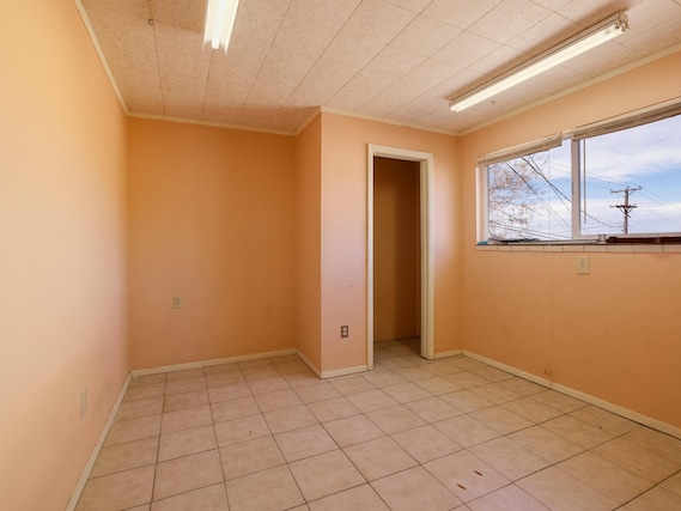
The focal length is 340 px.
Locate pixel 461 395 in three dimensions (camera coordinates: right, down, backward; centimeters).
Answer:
(102, 118, -282)

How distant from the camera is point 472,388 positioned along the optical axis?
2960mm

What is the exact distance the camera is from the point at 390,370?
3460mm

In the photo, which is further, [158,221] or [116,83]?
[158,221]

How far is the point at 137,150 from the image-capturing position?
3.38m

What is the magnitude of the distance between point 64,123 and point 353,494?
2280 millimetres

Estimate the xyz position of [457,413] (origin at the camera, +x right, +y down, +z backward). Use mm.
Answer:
(884, 1184, -2514)

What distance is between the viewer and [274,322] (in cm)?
393

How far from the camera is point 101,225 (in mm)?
2390

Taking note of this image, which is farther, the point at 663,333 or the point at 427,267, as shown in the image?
the point at 427,267

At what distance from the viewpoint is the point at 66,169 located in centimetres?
169

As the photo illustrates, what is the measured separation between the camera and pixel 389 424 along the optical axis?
2392mm

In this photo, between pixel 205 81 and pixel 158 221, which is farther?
pixel 158 221

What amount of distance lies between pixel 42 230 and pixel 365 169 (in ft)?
8.50

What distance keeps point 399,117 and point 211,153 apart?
6.54ft

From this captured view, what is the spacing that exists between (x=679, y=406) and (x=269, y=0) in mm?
3483

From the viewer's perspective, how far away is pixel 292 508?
1.64 m

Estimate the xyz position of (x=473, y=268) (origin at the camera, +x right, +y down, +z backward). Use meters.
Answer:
(1.48, 0.15, -3.71)

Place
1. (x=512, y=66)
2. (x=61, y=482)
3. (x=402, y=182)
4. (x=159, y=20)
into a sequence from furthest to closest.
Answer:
(x=402, y=182)
(x=512, y=66)
(x=159, y=20)
(x=61, y=482)

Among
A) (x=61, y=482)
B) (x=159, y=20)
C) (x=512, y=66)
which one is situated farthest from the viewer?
(x=512, y=66)

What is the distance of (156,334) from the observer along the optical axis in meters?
3.44

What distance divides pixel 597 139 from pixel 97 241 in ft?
12.3

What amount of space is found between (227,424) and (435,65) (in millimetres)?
2965
